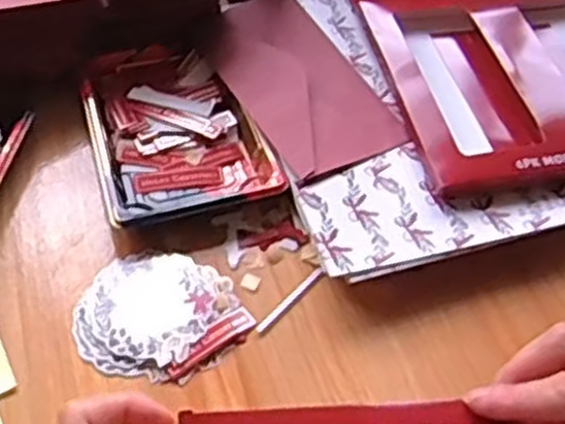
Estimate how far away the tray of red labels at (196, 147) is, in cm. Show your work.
Edge pixels: (103, 203), (280, 165)
Physical size ≈ 12.4 cm
Size in the image = √((280 - 103)² + (203 - 165)²) = 181 px
Focal length ≈ 800 px
Distance = focal length × physical size / size in the image = 800 × 12.4 / 181 = 54.8 cm
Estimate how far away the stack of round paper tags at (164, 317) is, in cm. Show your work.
Edge pixels: (72, 322), (256, 322)
Physical size ≈ 10.6 cm
Size in the image = 256 - 72 = 184 px
Distance = focal length × physical size / size in the image = 800 × 10.6 / 184 = 46.1 cm
